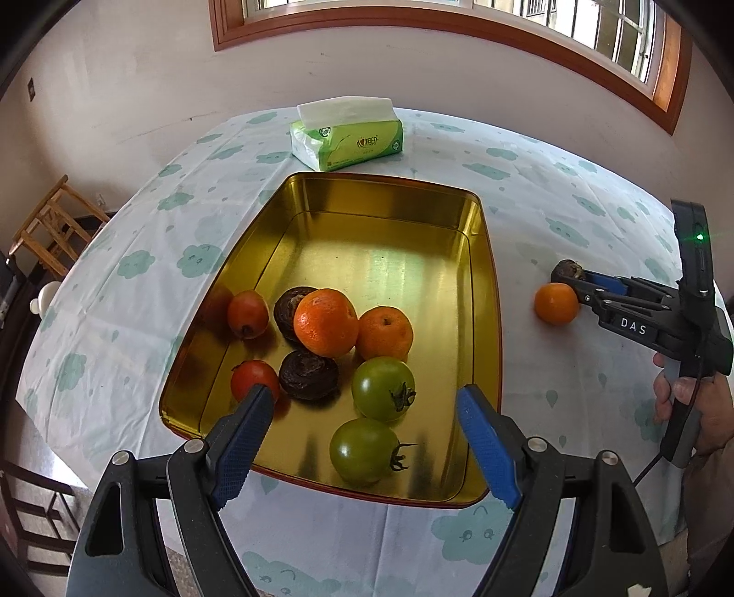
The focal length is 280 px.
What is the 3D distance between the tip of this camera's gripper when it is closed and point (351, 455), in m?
0.036

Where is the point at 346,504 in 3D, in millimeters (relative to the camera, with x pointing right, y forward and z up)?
(-11, 138, -112)

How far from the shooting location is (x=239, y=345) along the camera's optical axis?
19.4cm

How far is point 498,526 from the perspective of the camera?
0.124m

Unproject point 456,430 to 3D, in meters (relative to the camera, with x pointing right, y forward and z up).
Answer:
(0.058, 0.162, -0.075)

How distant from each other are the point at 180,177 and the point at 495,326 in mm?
496

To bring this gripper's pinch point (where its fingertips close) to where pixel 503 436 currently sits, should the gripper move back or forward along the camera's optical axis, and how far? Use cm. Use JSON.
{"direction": "back", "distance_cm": 5.6}

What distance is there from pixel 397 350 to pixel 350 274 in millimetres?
88

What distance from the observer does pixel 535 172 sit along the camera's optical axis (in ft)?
1.188

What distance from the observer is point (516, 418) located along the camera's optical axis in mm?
164

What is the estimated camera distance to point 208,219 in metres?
0.283

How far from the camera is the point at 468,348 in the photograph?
195 mm

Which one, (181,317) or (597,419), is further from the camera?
(181,317)

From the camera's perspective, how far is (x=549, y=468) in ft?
0.186

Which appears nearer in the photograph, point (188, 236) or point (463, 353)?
point (463, 353)

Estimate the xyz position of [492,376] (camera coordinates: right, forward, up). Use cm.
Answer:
(6.9, 14.0, -3.5)

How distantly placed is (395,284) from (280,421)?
13.6 cm

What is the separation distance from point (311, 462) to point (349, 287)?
0.439ft

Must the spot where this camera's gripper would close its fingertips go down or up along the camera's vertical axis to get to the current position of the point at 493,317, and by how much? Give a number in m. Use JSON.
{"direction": "up", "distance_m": 0.032}

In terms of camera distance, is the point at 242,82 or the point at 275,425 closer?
the point at 275,425

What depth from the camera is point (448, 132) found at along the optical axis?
1.416ft

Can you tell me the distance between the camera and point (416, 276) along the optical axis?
0.231 metres

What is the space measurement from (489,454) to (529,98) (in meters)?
0.902

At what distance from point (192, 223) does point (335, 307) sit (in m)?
0.252

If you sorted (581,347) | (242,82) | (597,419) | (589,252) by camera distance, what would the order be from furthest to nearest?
(242,82) → (589,252) → (581,347) → (597,419)

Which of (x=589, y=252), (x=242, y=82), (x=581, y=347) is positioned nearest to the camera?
(x=581, y=347)

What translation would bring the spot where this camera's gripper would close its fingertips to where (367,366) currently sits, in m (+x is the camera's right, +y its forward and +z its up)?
(0.002, 0.023, 0.005)
